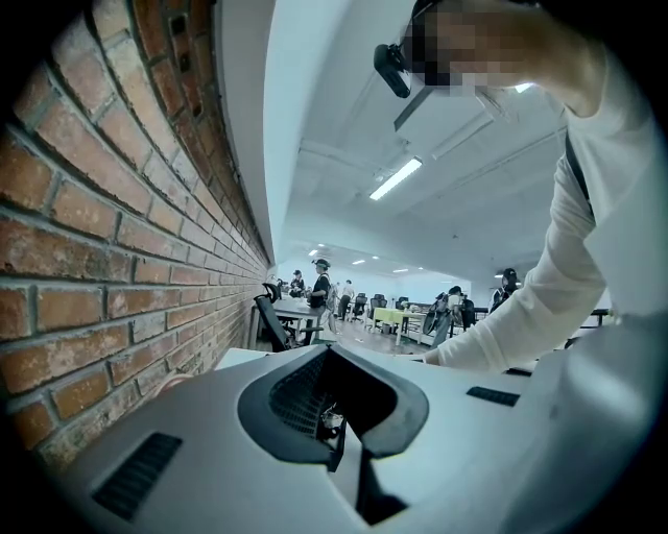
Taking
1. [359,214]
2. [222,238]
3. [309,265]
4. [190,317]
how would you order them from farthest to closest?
[309,265], [359,214], [222,238], [190,317]

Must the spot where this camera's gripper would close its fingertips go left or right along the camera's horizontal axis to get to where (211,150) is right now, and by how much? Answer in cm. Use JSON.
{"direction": "left", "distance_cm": 35.3}

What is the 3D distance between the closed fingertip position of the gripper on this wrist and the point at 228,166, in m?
0.67

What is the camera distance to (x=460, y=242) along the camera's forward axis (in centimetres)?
457.5

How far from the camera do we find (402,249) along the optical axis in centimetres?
410.4

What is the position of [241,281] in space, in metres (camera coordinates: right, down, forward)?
(-0.677, 0.102, 1.062)

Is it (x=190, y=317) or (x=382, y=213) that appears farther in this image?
(x=382, y=213)

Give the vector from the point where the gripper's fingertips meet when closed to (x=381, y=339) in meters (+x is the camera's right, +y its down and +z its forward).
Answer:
(1.243, 1.850, 3.733)

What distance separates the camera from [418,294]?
15.820ft

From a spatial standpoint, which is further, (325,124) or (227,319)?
(325,124)

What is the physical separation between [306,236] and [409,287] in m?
3.66

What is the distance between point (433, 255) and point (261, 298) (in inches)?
189.56

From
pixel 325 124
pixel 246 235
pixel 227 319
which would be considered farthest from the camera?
pixel 325 124

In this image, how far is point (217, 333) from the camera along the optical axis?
0.65m

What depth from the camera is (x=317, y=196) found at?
3.52 metres

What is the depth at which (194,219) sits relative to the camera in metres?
0.35

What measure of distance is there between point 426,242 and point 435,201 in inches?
56.53

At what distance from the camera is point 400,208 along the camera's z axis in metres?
3.66

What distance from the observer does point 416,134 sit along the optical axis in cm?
136.3

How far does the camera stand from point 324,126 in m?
1.75

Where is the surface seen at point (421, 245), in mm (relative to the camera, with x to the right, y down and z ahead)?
(2541, -633, 4234)

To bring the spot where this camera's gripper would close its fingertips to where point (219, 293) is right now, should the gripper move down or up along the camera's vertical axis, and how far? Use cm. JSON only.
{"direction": "down", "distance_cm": 7.2}

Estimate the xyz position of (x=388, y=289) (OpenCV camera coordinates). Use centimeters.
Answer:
(177.3, 71.8, 491.1)

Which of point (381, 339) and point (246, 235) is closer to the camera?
point (246, 235)

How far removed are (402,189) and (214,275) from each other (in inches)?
136.94

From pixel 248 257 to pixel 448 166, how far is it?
3.26m

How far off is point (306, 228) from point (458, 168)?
3276mm
